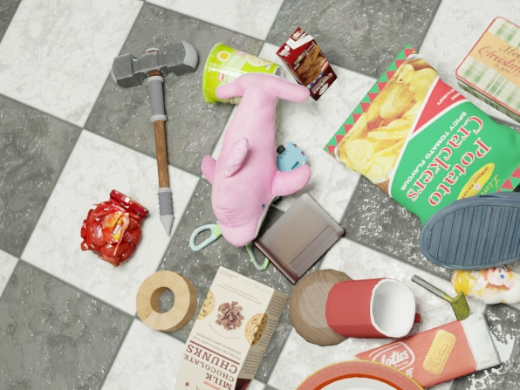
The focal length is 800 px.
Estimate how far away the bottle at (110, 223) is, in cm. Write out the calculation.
Edges: (128, 197), (99, 257)
Real size ≈ 10.7 cm
Size in pixels = √((128 - 99)² + (257 - 197)²) = 67 px
Depth = focal length × real size / size in pixels = 800 × 10.7 / 67 = 127.8 cm
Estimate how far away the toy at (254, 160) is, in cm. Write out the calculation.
Edges: (249, 73), (251, 242)
Real size ≈ 24.9 cm
Size in pixels = √((251 - 249)² + (242 - 73)²) = 169 px
Depth = focal length × real size / size in pixels = 800 × 24.9 / 169 = 117.9 cm
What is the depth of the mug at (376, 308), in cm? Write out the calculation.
Edges: (325, 307), (416, 309)
Real size ≈ 12.9 cm
Size in pixels = √((416 - 325)² + (309 - 307)²) = 91 px
Depth = focal length × real size / size in pixels = 800 × 12.9 / 91 = 113.4 cm
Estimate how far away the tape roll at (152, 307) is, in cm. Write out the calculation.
Edges: (166, 270), (166, 332)
Real size ≈ 9.7 cm
Size in pixels = 332 - 270 = 62 px
Depth = focal length × real size / size in pixels = 800 × 9.7 / 62 = 125.2 cm
